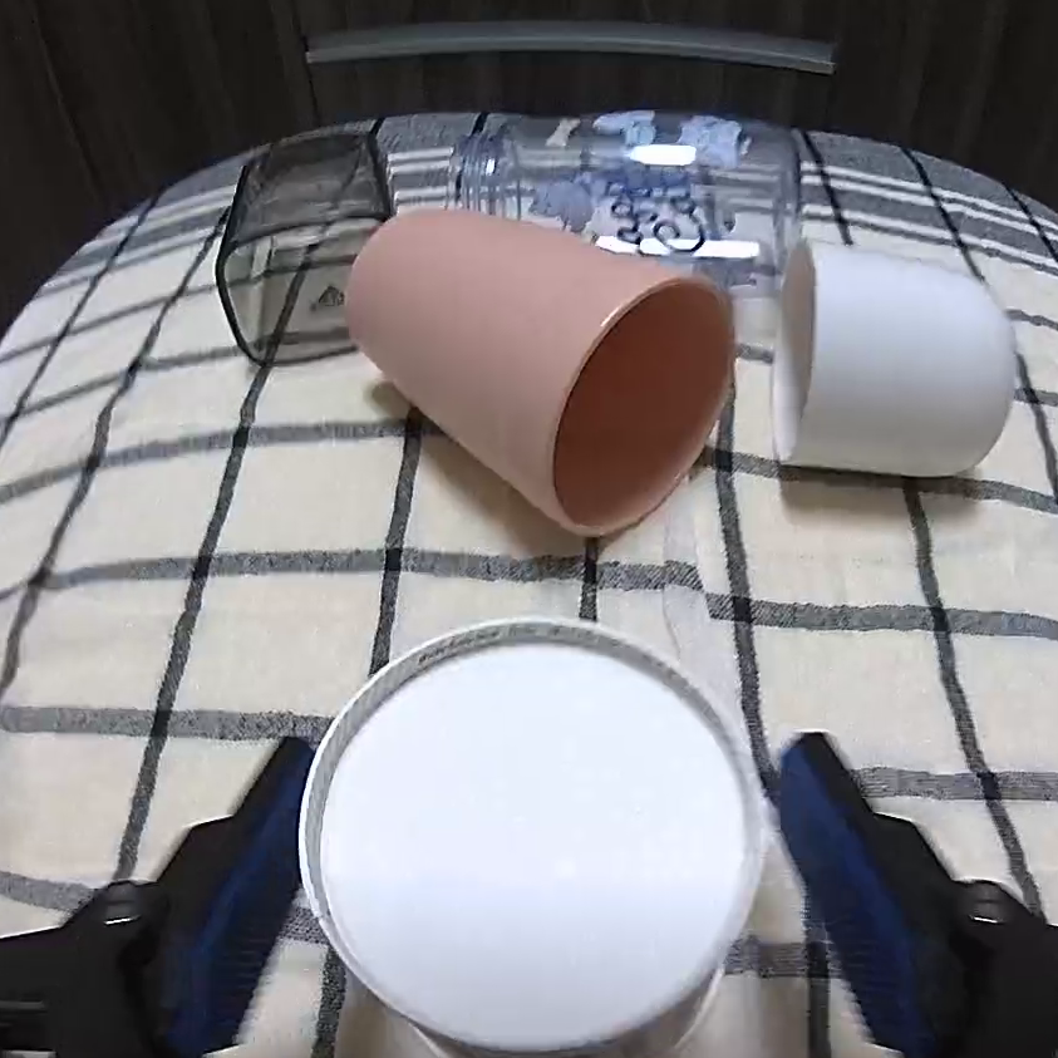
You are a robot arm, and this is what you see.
**What is the distance between the white cup near (x=891, y=354) and the pink cup near (x=577, y=365), measured point to point?**
0.087 m

**Judging by the image, how wide do you think the pink cup near (x=577, y=365) is?**
0.065 m

**Give me a length estimate for the pink cup near (x=577, y=365).**
0.119 m

**Which of the checked cloth near (x=160, y=552) and the white cup near (x=891, y=354) is at the greater distance from the camera?**
The checked cloth

